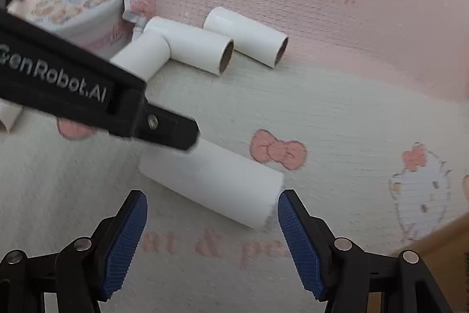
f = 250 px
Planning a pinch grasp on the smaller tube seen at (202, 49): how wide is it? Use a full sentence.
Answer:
The breadth of the smaller tube seen at (202, 49) is about 41 millimetres.
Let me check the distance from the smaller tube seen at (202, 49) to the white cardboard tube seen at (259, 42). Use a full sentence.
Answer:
The distance separating the smaller tube seen at (202, 49) and the white cardboard tube seen at (259, 42) is roughly 69 millimetres.
